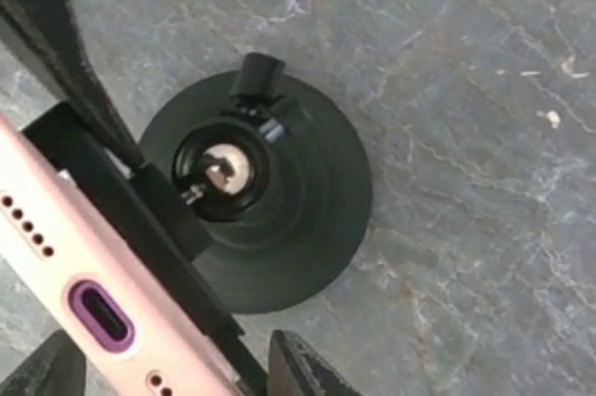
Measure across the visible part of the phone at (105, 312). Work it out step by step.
Real span ≈ 1.5 cm
Endpoints: (74, 340), (150, 275)
Span in the image = √((150 − 74)² + (340 − 275)²) = 100 px
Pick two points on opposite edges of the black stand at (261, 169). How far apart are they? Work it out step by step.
Real span ≈ 11.1 cm
Endpoints: (215, 76), (321, 289)
Span in the image = √((321 − 215)² + (289 − 76)²) = 238 px
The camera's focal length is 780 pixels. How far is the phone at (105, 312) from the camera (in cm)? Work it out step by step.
Distance = focal length × real span / span in the image = 780 × 1.5 / 100 = 11.7 cm
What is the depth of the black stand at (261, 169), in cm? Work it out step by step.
Distance = focal length × real span / span in the image = 780 × 11.1 / 238 = 36.4 cm
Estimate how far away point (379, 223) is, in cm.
36.4
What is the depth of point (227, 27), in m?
0.37
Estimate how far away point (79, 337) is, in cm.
11.0
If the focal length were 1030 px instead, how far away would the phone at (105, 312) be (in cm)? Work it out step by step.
Distance = focal length × real span / span in the image = 1030 × 1.5 / 100 = 15.4 cm
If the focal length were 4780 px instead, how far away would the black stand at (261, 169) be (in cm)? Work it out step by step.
Distance = focal length × real span / span in the image = 4780 × 11.1 / 238 = 222.9 cm
